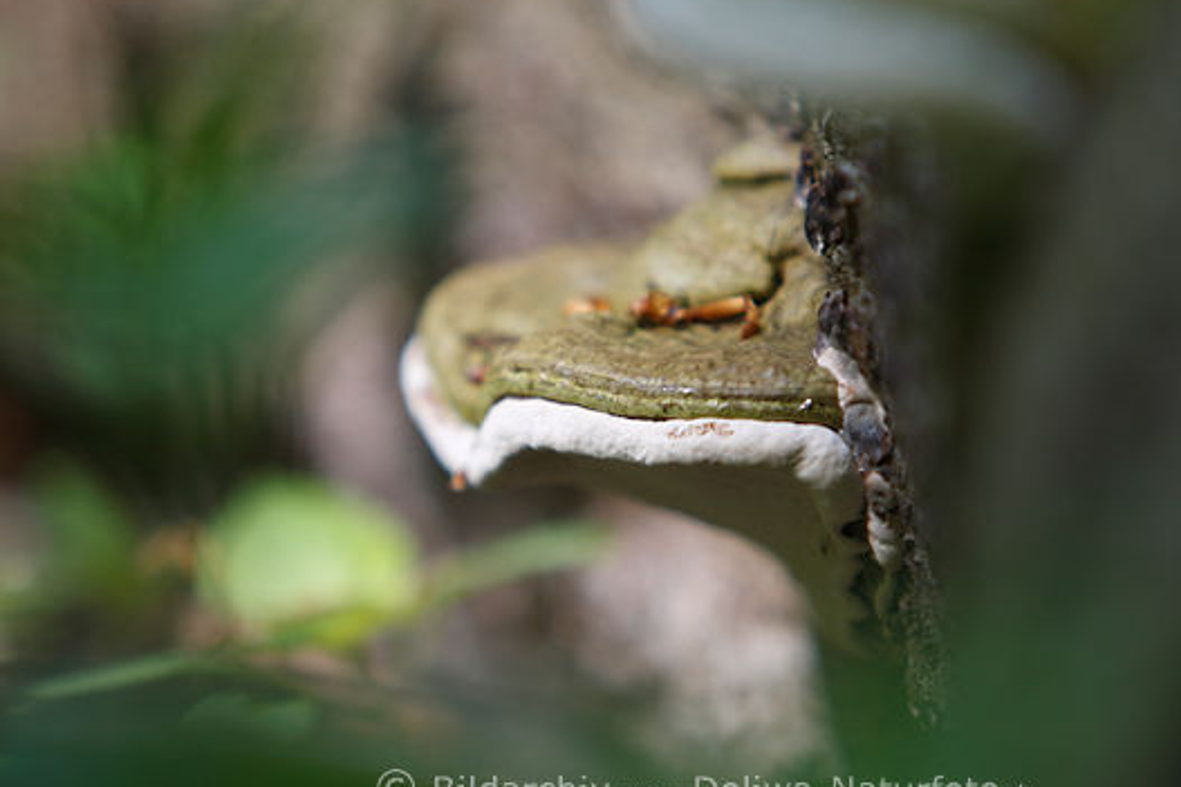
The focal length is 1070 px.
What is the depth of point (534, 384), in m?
0.231
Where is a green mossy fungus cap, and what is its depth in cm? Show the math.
Pixel: (646, 359)
Opposite edges: (431, 355), (825, 283)
Span in the image = sqrt((825 - 431)^2 + (355 - 283)^2) = 401 px
True span ≈ 9.1 cm
Distance from the camera = focal length * true span / span in the image = 1070 * 9.1 / 401 = 24.3 cm
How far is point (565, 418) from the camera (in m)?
0.224
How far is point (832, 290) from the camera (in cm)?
22.1
